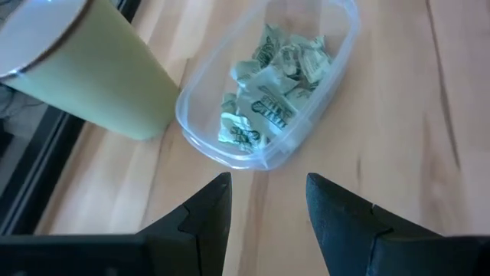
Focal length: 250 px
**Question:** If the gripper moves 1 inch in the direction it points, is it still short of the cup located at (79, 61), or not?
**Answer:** Yes.

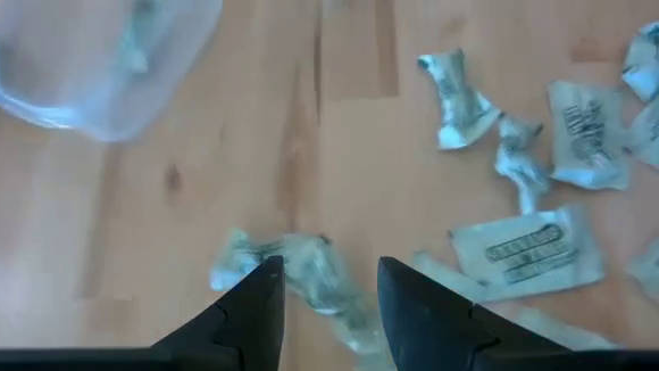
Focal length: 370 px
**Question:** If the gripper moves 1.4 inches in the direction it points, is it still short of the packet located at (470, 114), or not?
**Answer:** Yes.

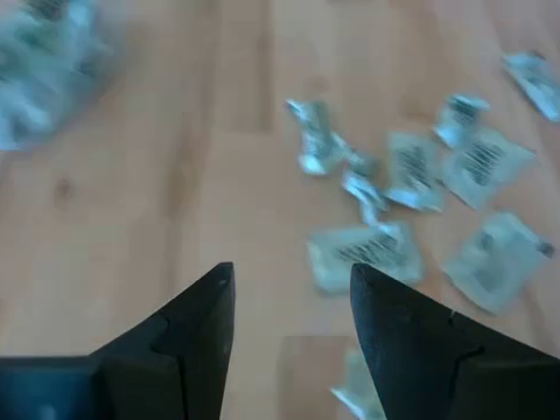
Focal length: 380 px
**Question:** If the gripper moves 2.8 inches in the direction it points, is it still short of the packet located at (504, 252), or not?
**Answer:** Yes.

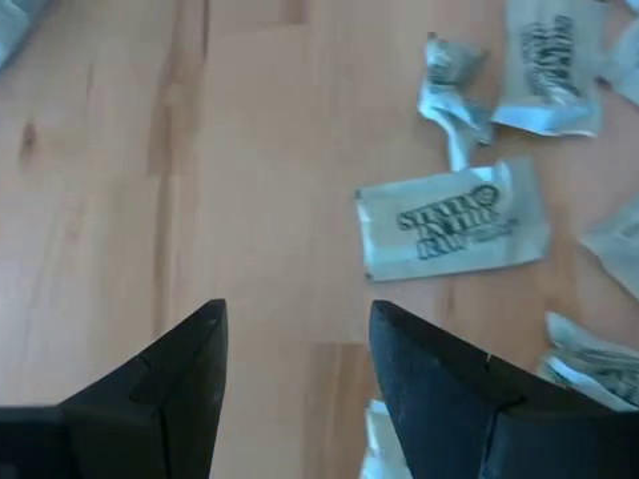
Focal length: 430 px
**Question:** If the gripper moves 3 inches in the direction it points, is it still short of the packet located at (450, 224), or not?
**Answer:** No.

